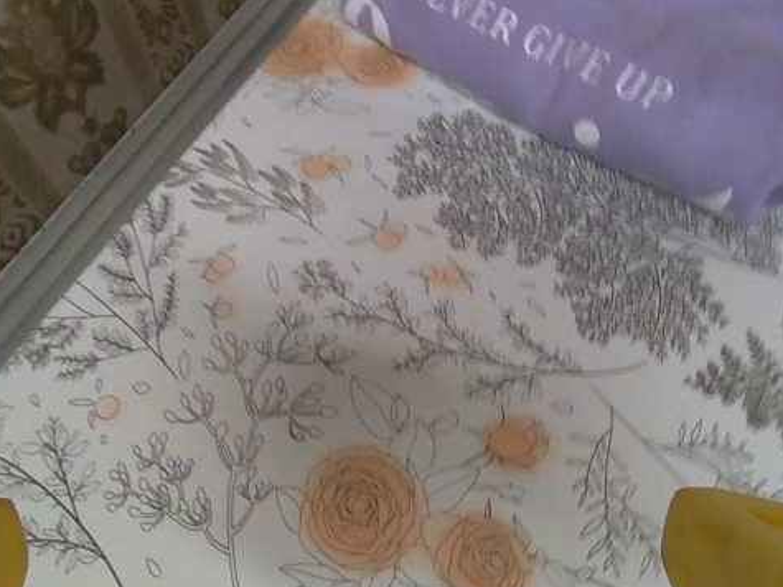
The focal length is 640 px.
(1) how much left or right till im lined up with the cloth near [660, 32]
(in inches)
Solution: 4.8 inches to the right
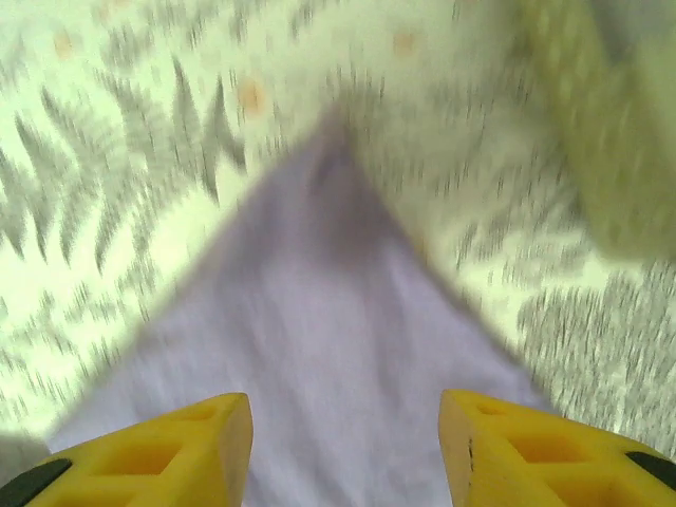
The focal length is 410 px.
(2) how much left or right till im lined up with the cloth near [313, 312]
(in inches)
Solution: 0.5 inches to the left
